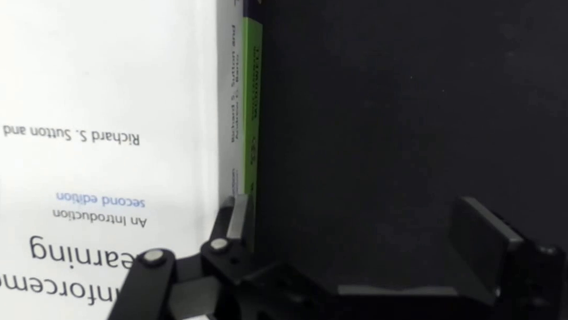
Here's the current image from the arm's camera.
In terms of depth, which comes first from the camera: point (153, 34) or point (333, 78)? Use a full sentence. Of point (333, 78) and point (153, 34), the one nearer the lens is point (153, 34).
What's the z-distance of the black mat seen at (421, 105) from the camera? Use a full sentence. Seen from the camera, the black mat seen at (421, 105) lies at a depth of 210 millimetres.
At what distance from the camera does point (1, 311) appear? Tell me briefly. The camera sees point (1, 311) at a depth of 181 millimetres.
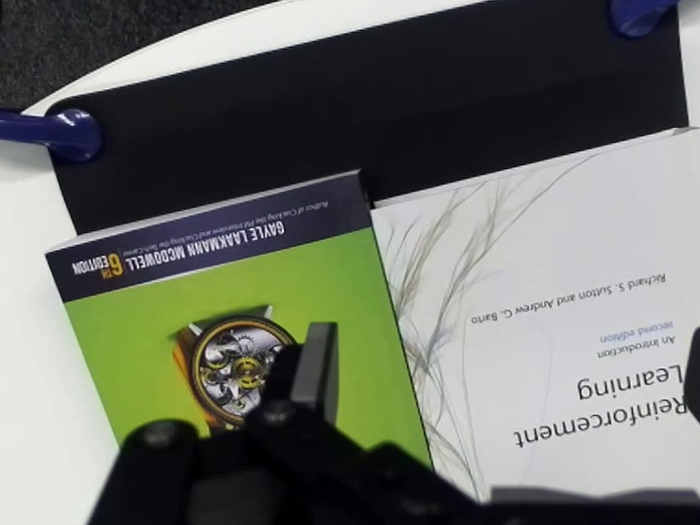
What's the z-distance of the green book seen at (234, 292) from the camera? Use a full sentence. Seen from the camera, the green book seen at (234, 292) lies at a depth of 355 millimetres.
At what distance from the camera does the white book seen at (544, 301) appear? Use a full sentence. The camera sees the white book seen at (544, 301) at a depth of 353 millimetres.
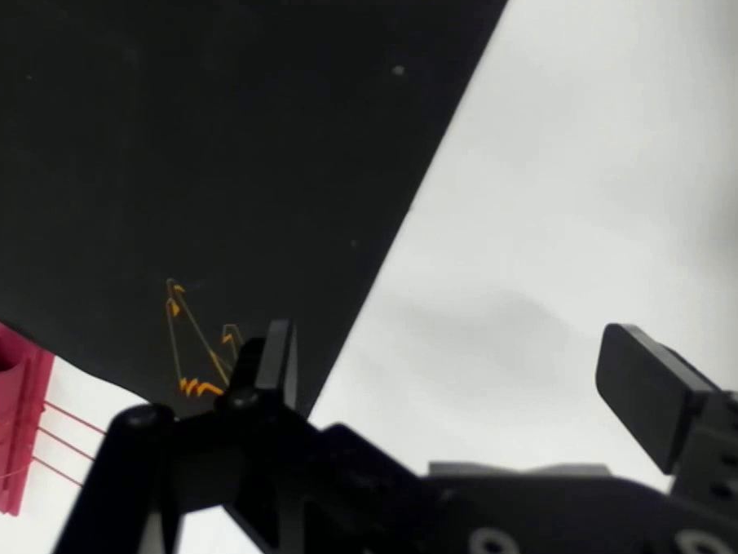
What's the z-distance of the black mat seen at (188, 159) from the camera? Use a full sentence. Seen from the camera, the black mat seen at (188, 159) lies at a depth of 204 millimetres.
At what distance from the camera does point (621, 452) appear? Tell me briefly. The camera sees point (621, 452) at a depth of 209 millimetres.
